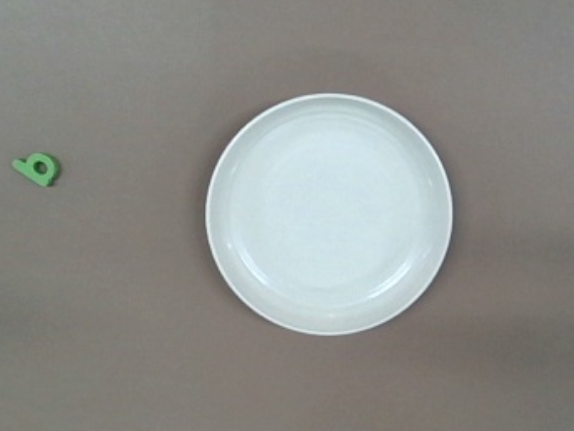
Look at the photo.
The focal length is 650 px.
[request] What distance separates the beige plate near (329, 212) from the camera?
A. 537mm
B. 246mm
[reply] A
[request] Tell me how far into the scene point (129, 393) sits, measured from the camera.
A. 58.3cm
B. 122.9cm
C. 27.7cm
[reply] A
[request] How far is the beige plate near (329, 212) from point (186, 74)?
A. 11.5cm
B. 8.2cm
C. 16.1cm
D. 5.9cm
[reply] C
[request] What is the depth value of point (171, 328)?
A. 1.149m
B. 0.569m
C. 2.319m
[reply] B
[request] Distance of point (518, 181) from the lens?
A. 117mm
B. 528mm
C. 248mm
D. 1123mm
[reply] B
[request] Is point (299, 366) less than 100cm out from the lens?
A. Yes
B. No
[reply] A
